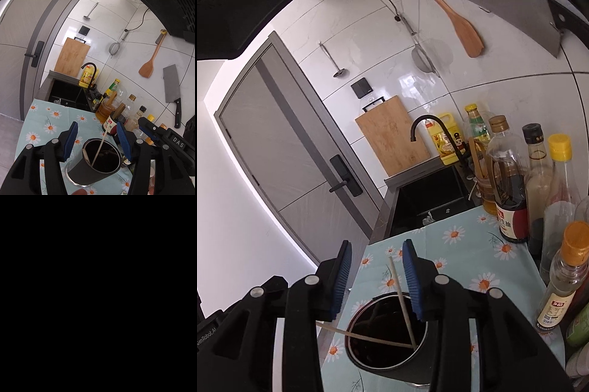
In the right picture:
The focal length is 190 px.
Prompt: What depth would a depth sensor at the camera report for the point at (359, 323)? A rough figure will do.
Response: approximately 19 centimetres

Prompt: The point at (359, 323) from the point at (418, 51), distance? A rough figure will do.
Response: approximately 89 centimetres

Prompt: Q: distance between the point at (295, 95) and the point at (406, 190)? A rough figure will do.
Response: approximately 87 centimetres

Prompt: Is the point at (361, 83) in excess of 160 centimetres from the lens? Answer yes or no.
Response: no

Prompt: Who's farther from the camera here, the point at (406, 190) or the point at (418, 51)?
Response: the point at (406, 190)

